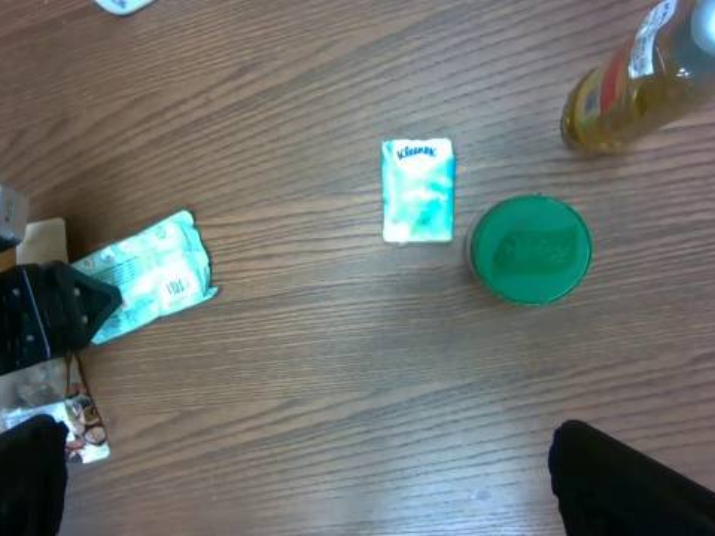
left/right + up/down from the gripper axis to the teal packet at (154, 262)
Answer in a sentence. Move the gripper 144 millimeters to the left and 97 millimeters down.
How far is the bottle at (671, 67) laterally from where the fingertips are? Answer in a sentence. My estimate is 156 millimeters to the right.
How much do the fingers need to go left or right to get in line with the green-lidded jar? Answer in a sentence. I'd say 121 millimeters to the right.
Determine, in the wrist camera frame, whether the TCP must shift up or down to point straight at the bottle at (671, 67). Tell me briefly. Up, in the image.
